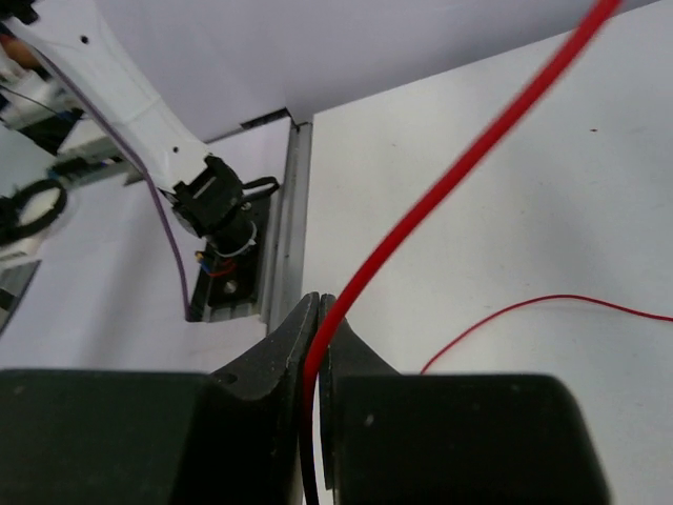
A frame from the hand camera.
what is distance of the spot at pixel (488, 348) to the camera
From the viewpoint of this photo, the spot at pixel (488, 348) is 37.8cm away.

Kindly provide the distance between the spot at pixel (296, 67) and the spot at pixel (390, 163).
As the crow flies, the spot at pixel (296, 67) to the spot at pixel (390, 163) is 27.3cm.

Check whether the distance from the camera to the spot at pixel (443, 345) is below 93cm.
Yep.

